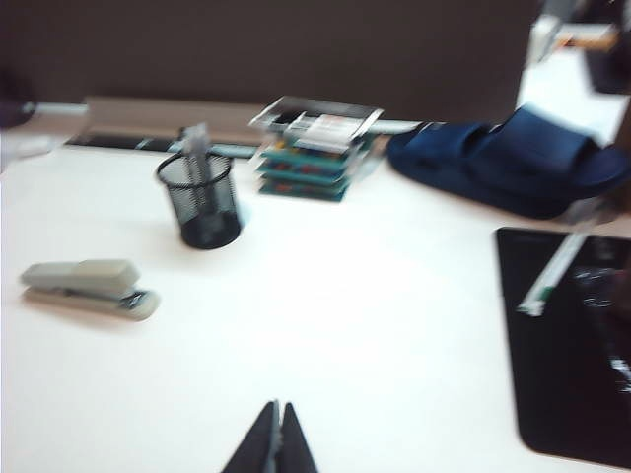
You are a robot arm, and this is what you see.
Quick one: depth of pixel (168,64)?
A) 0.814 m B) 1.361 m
A) 0.814 m

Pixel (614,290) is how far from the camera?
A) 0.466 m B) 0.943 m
A) 0.466 m

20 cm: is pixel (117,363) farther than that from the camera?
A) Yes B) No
A) Yes

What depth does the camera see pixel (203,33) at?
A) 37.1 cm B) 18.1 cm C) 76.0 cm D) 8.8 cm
C) 76.0 cm

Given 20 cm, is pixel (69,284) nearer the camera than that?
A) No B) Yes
A) No

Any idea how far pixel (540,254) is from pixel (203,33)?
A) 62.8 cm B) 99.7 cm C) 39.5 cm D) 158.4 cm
A) 62.8 cm

